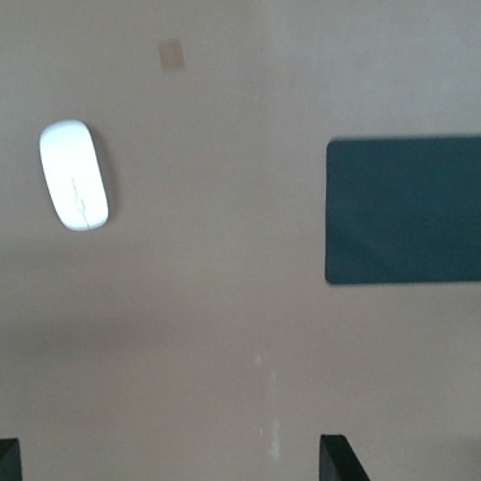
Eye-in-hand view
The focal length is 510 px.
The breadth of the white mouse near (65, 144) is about 61mm.
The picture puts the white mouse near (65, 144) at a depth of 537mm.
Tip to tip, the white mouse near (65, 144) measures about 117mm.
